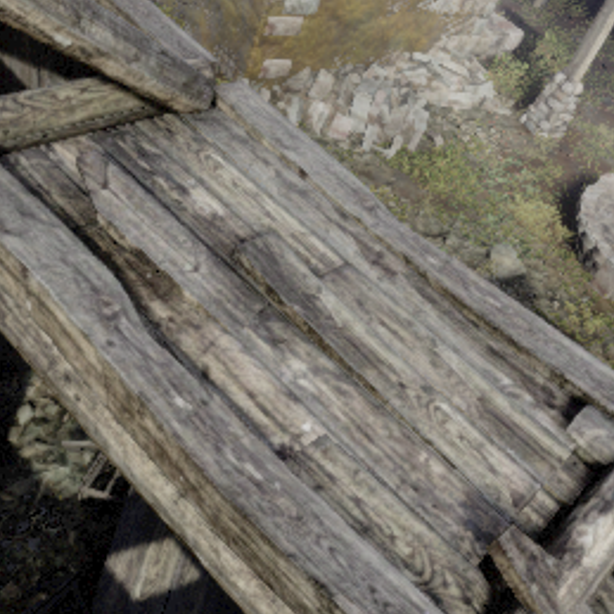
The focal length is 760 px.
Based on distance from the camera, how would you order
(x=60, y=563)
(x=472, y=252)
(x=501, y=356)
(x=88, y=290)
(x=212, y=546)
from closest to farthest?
1. (x=212, y=546)
2. (x=88, y=290)
3. (x=501, y=356)
4. (x=60, y=563)
5. (x=472, y=252)

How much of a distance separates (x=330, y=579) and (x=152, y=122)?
407 cm

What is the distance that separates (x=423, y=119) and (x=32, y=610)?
11.0 metres

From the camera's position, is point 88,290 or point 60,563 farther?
point 60,563

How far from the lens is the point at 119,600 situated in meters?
7.50

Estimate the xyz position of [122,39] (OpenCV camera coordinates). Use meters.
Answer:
(-1.31, -1.92, 5.52)

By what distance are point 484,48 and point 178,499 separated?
16194 mm

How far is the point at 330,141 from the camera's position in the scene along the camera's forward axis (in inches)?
540

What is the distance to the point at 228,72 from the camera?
14325mm

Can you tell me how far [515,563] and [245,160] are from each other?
12.5 feet

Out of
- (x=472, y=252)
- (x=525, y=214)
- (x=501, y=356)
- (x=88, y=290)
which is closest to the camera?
(x=88, y=290)

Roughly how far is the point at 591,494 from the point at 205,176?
361 cm

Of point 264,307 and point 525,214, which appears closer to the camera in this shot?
point 264,307

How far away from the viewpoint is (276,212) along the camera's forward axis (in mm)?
5873

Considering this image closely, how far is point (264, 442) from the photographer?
14.3ft

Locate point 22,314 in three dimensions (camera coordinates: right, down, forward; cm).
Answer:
(-179, 4, 494)

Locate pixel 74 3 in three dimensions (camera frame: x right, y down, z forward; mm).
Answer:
(-1522, -2008, 5111)

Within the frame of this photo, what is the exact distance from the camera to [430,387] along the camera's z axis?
4930 mm

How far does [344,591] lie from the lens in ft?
12.2

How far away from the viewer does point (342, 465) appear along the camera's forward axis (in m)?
4.35

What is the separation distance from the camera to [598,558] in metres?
4.21

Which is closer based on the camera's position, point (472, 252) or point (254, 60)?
point (472, 252)

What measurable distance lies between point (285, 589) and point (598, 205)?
11669mm
